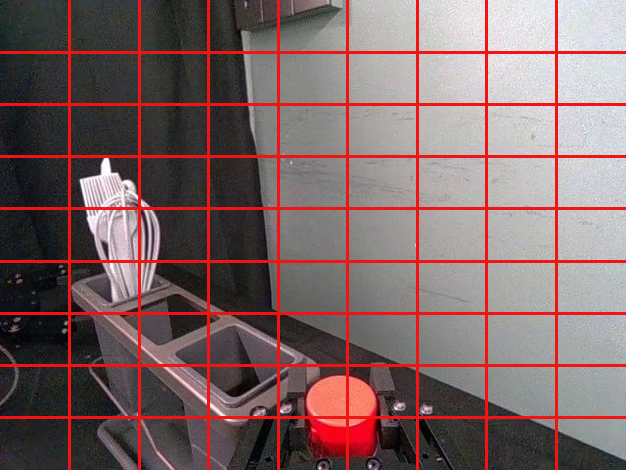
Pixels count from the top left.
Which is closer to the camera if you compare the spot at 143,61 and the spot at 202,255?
The spot at 143,61 is nearer.

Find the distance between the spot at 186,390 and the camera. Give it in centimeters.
The camera is 19.6 centimeters from the spot at 186,390.

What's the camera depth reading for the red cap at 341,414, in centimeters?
The red cap at 341,414 sits about 13.2 centimeters away.

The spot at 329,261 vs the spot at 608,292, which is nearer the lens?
The spot at 608,292 sits closer.

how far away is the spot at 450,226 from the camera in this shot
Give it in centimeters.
About 68.8 centimeters from the camera.

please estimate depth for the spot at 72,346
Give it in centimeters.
Somewhere near 51.7 centimeters.

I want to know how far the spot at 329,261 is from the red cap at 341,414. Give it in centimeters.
About 77.3 centimeters apart.

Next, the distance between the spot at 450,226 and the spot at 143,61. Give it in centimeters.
Approximately 70.1 centimeters.

